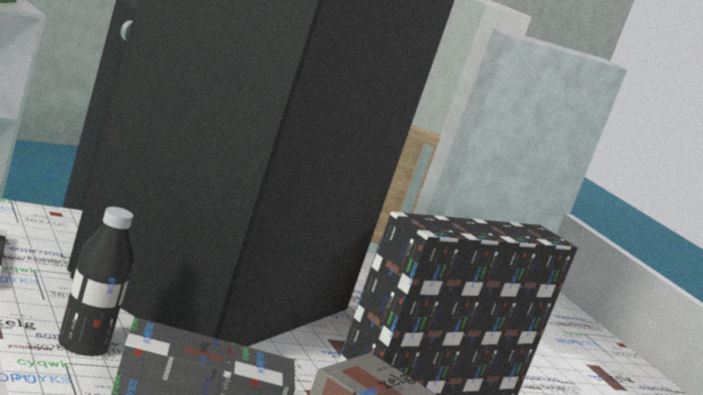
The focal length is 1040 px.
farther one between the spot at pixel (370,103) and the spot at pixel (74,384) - The spot at pixel (370,103).
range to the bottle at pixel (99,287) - 113.5 cm.
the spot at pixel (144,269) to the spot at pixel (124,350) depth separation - 20.2 cm.
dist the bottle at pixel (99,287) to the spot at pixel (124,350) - 9.5 cm.
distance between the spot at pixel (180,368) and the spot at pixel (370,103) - 43.4 cm.
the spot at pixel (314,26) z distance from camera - 113.6 cm.
